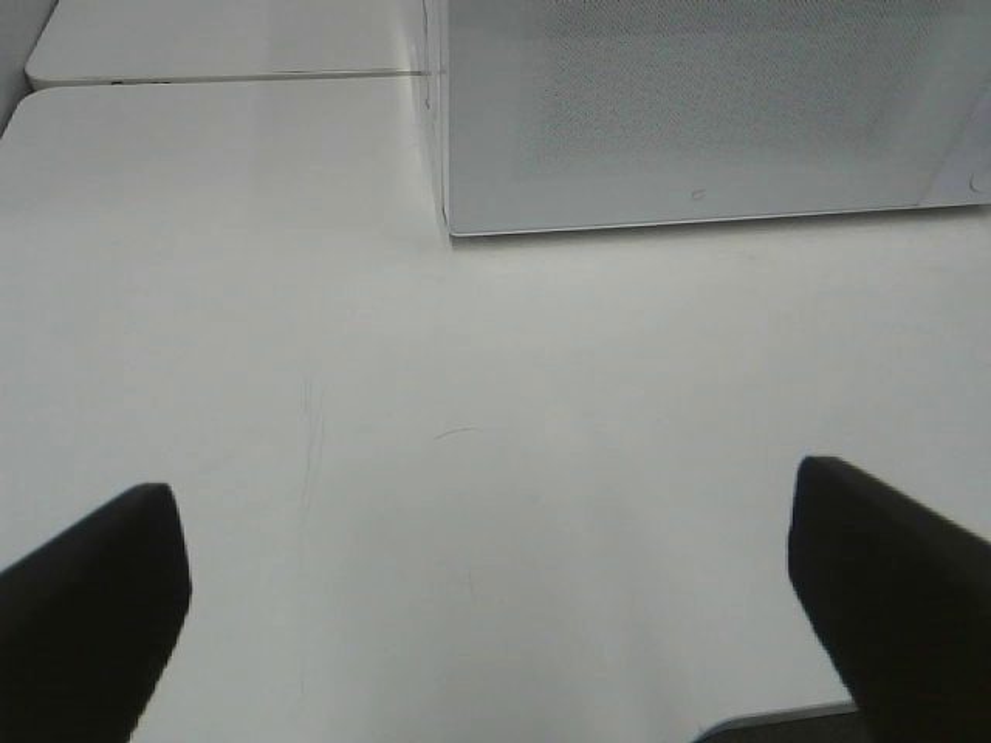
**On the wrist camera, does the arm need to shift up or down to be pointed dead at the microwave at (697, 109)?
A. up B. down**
A

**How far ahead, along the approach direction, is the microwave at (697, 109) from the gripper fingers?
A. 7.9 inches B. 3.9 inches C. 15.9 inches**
C

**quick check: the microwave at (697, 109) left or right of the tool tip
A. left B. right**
B

